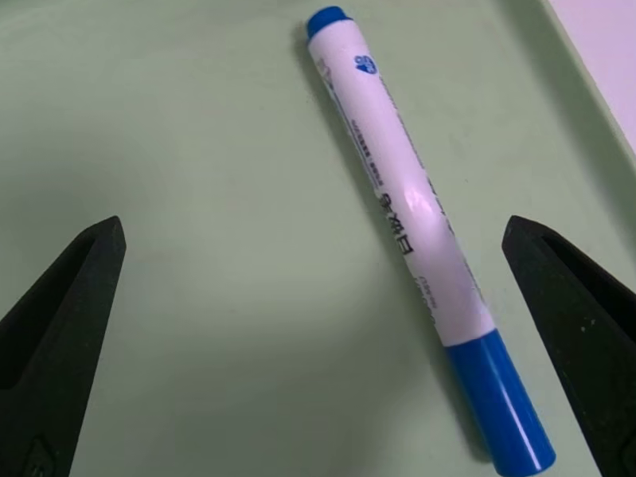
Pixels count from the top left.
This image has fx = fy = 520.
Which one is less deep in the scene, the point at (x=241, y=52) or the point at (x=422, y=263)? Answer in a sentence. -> The closer one is the point at (x=422, y=263).
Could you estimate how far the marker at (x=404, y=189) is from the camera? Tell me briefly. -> Maybe 15.0 centimeters.
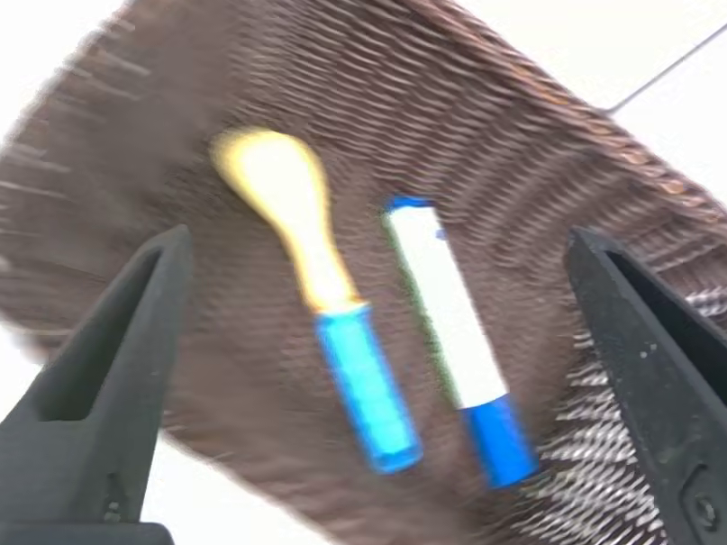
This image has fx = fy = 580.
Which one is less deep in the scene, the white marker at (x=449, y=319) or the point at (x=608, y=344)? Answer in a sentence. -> The closer one is the point at (x=608, y=344).
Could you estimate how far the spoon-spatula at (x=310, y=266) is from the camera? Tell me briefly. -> Maybe 30.0 centimeters.
